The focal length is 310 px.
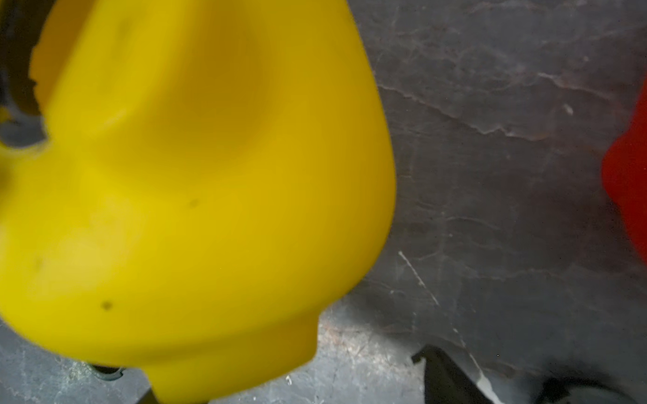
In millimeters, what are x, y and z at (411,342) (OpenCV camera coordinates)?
(35, 52, 131)

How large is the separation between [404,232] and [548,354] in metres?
0.06

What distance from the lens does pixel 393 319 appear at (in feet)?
0.43

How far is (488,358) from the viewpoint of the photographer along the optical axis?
124mm

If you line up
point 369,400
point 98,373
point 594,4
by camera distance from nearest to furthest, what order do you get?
point 594,4
point 369,400
point 98,373

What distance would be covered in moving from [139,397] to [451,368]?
0.17 meters

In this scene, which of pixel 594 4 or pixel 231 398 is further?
pixel 231 398

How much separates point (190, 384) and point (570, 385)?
12.4 cm

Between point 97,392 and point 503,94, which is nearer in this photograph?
point 503,94

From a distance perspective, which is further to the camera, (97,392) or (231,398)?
(97,392)

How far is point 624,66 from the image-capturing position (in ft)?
0.35

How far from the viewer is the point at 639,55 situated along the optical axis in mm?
106

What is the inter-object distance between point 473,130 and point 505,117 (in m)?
0.01

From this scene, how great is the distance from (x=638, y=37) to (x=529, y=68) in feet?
0.10

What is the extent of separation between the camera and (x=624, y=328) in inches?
4.42

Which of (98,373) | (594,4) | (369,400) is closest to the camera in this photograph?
(594,4)

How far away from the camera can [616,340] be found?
0.11m

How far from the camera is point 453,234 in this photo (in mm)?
124

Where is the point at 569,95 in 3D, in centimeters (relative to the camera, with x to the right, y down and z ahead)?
(8.6, -3.5, 11.1)

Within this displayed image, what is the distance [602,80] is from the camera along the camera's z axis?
0.356 feet

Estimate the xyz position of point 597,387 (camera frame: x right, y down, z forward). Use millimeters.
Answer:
(90, 56, 110)

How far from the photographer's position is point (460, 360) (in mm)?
127
